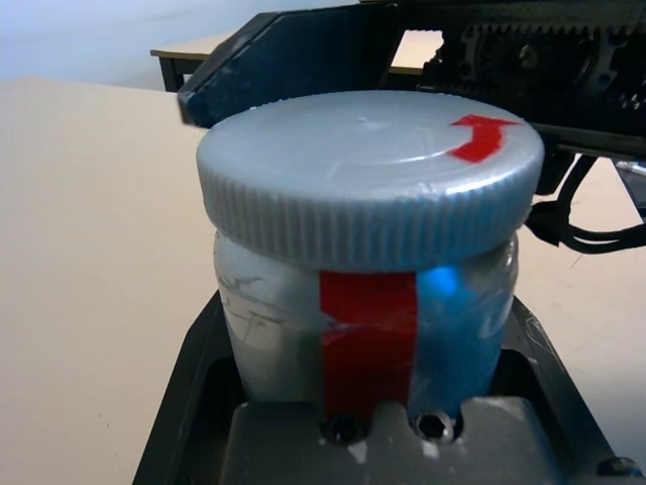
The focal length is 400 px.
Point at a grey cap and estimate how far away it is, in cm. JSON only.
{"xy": [357, 181], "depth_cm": 5.4}
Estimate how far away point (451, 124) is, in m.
0.071
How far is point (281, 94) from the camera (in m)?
0.102
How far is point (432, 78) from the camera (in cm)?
12.8
